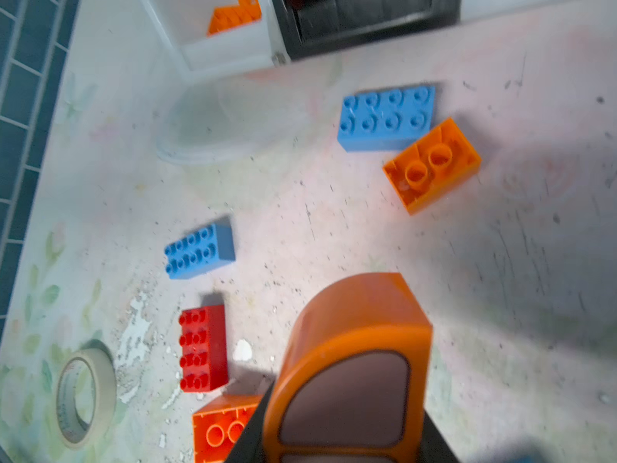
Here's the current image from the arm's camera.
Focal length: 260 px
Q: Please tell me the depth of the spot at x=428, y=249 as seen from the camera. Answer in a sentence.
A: From the lens, the spot at x=428, y=249 is about 16.7 cm away.
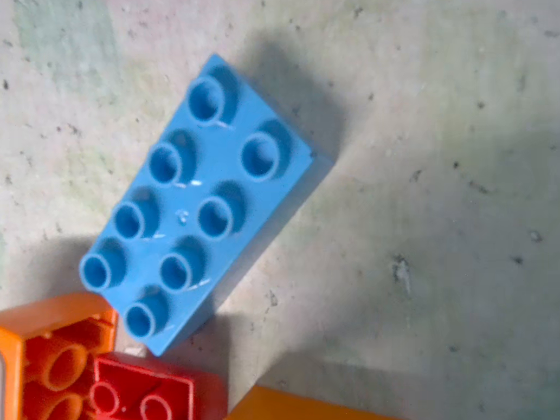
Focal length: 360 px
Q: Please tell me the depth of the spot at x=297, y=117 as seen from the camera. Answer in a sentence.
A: From the lens, the spot at x=297, y=117 is about 9.9 cm away.
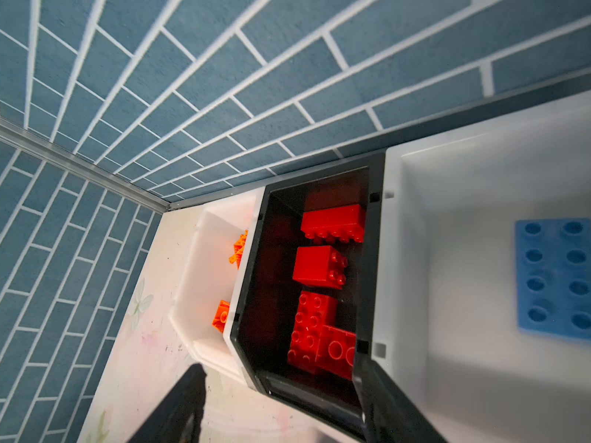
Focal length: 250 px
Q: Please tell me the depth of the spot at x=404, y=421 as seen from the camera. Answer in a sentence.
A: From the lens, the spot at x=404, y=421 is about 6.6 cm away.
